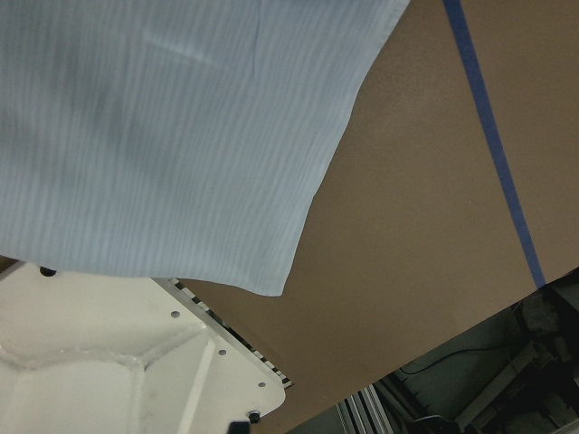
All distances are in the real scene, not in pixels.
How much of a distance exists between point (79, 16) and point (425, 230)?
27.6cm

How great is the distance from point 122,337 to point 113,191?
5.61 inches

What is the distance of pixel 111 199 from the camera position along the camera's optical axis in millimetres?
257

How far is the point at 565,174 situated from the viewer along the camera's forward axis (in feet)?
1.102

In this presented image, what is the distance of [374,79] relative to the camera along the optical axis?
10.09 inches

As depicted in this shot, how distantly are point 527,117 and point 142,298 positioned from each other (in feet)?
1.025

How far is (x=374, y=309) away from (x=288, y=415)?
0.529 feet

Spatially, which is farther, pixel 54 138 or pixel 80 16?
pixel 54 138

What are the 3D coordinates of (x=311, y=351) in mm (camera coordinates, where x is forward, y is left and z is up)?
(396, -20, -129)

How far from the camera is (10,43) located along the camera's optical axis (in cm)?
20.4

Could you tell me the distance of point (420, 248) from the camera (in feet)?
1.152

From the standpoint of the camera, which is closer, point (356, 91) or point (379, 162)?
point (356, 91)

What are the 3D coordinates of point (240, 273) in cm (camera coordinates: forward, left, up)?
(31.8, 3.8, -4.4)

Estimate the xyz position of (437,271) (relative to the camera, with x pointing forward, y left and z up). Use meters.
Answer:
(0.370, -0.130, -0.050)

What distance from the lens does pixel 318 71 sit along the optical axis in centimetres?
24.2

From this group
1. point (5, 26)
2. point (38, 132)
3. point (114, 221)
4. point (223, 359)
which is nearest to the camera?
point (5, 26)

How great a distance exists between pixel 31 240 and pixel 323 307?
0.228m

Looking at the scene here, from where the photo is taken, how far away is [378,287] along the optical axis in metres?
0.367

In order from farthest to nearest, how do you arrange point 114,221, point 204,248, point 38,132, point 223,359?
point 223,359
point 204,248
point 114,221
point 38,132

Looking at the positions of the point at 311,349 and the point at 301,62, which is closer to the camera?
the point at 301,62

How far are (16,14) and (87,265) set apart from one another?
0.150 meters

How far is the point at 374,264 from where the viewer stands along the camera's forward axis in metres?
0.351

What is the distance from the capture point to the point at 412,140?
29.1cm
